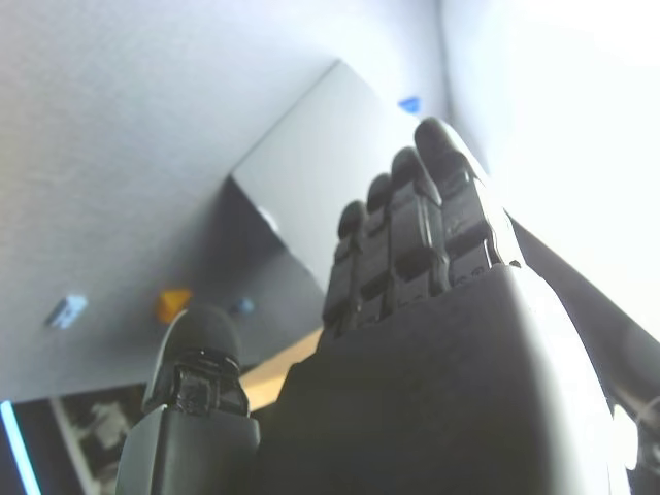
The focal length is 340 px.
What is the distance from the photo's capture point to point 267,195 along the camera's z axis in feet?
0.945

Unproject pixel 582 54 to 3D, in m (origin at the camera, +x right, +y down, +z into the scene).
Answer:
(0.181, -0.166, 0.264)

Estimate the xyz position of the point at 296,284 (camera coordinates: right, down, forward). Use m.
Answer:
(-0.097, 0.036, 0.579)

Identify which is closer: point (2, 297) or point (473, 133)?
point (2, 297)

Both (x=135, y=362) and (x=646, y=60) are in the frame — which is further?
(x=135, y=362)

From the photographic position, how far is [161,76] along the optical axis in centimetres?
21.5

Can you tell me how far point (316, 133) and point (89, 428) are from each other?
688 millimetres

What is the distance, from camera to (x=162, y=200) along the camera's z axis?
0.285m

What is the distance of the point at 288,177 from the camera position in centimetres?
28.5

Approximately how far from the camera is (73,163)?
8.61 inches

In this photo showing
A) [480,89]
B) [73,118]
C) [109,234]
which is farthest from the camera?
[480,89]

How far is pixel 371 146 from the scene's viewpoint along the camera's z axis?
0.264 metres

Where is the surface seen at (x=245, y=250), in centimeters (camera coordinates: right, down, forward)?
(-13.0, -1.6, 41.2)

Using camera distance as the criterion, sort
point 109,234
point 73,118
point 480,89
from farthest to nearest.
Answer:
point 480,89
point 109,234
point 73,118

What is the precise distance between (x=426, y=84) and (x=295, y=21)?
0.200 meters

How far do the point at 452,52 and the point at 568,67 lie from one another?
13.1cm

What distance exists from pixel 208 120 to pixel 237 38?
0.201 ft

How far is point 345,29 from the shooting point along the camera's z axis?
10.89 inches

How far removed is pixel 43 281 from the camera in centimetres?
26.9

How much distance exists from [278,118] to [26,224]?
0.657 ft

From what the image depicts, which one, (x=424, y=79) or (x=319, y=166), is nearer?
(x=319, y=166)

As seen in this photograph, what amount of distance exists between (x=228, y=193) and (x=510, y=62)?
11.67 inches

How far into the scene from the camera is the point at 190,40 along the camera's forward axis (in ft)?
0.691
